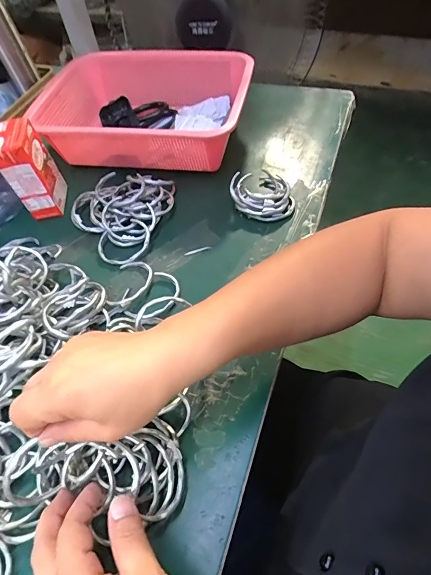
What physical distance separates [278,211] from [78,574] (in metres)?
0.395

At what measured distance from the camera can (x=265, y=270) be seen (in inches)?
11.34

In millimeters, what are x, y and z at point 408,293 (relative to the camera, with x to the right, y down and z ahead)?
(145, 5, 272)

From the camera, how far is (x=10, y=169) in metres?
0.453

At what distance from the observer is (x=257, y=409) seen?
0.337 metres

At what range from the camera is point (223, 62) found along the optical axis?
560mm

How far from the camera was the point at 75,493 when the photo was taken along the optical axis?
0.931 feet

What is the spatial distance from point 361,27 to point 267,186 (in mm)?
1440

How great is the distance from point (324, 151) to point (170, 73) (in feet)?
0.922

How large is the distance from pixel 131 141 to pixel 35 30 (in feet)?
5.360

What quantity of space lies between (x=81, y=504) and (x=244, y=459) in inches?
5.17

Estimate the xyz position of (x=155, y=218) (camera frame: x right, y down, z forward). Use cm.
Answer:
(-7.5, -8.6, 46.7)

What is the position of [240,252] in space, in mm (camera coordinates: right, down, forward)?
(31, -42, 447)

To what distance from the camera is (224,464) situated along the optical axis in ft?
1.019

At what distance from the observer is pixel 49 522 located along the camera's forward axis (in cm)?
25.3

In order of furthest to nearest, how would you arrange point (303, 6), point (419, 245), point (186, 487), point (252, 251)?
point (303, 6), point (252, 251), point (186, 487), point (419, 245)

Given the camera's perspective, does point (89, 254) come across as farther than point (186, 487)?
Yes

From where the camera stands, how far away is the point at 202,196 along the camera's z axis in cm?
51.7

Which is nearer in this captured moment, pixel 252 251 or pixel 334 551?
pixel 334 551

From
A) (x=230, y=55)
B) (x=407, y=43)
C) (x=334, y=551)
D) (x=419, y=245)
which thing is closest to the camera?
(x=334, y=551)

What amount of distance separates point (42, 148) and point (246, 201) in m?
0.271

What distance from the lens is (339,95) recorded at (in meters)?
0.596
